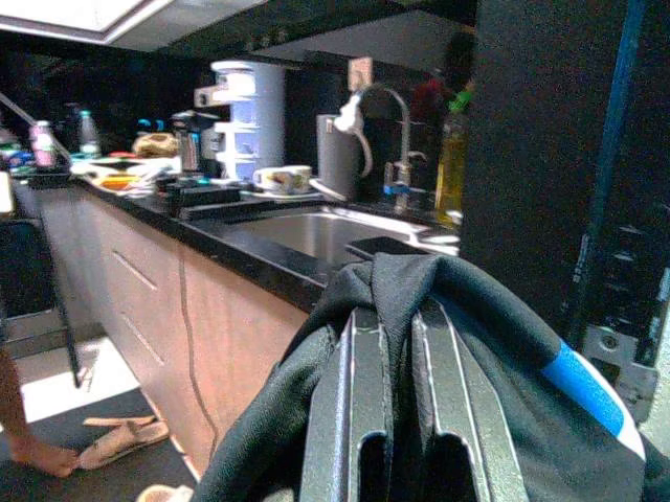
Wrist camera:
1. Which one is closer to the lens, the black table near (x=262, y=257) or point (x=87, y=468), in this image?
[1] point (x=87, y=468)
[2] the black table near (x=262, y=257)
2
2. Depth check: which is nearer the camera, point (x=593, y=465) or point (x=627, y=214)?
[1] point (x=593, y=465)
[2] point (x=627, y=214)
1
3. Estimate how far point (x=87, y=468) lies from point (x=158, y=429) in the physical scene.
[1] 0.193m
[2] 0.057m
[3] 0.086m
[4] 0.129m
1
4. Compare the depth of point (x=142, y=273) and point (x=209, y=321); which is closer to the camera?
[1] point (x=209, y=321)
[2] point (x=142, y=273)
1
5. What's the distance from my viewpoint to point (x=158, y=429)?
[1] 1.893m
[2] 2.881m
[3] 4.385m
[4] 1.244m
4
